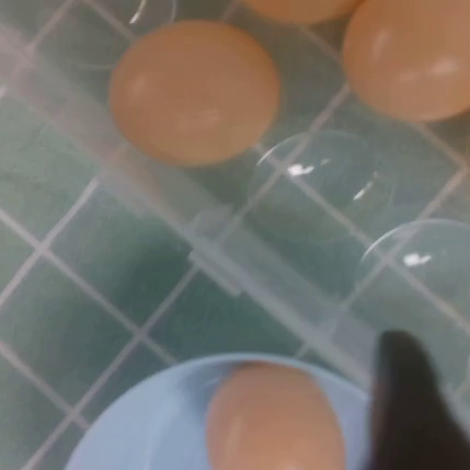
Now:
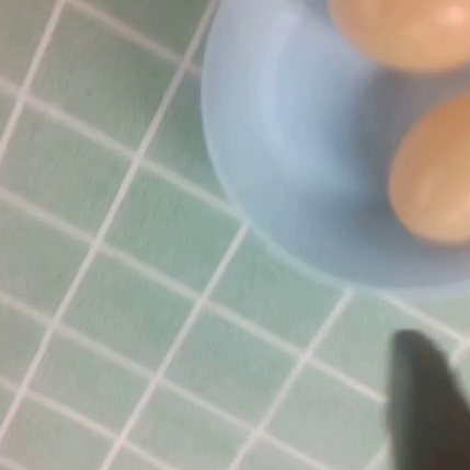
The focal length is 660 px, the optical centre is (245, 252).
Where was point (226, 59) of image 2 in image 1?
[94, 459]
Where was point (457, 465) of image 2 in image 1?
on the gripper
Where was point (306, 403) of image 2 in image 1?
out of view
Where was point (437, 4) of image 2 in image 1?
out of view
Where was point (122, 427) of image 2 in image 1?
out of view
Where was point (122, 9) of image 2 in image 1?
[27, 356]
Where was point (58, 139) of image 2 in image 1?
out of view
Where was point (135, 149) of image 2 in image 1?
out of view
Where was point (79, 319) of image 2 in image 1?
out of view
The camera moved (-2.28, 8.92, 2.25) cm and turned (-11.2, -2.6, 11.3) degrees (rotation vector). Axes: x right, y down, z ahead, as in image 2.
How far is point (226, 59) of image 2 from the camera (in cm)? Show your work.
Same point in image 1: (94, 459)
Lens distortion: small
Corrected for the turn = (94, 459) rotated by (11.2, 2.6, -11.3) degrees = (160, 345)
Disparity in y = 345 - 59 = 286 px
Pixels from centre = 345 - 252 = 93 px
Depth = (focal length * move down - pixels from centre * move ahead) / disparity = (660 * 8.92 - 93 * 2.25) / 286 = (5887.2 - 209.25) / 286 = 5677.95 / 286 = 19.9 cm
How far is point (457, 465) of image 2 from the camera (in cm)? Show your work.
Same point in image 1: it moves with the camera, so can't triangulate
Depth by eye ≈ 7.2 cm
